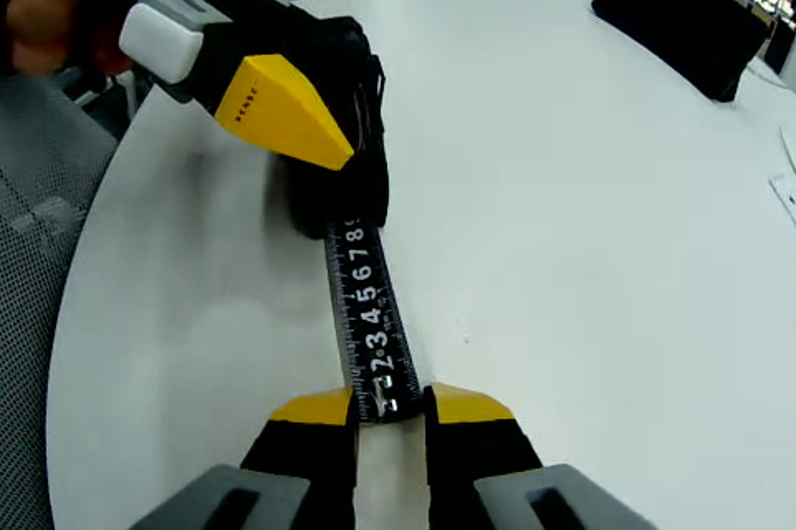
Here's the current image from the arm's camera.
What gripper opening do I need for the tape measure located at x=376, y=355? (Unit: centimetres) 2.3
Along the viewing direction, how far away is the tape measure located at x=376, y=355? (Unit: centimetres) 11.7
